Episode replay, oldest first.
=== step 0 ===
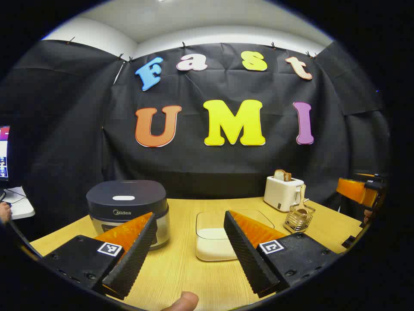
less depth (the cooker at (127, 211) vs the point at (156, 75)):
cooker at (127, 211)
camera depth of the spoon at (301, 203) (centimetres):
34
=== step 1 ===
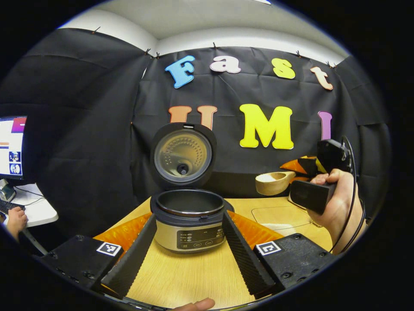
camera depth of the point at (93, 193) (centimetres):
60
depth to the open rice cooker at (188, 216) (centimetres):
27
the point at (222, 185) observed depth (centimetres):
78
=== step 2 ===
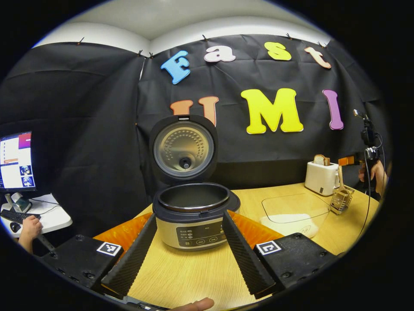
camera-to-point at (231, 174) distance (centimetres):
76
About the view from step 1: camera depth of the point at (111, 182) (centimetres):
71
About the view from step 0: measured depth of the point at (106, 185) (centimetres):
30
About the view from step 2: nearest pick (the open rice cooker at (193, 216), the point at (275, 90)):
open rice cooker at (193, 216)
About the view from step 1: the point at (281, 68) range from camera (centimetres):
66
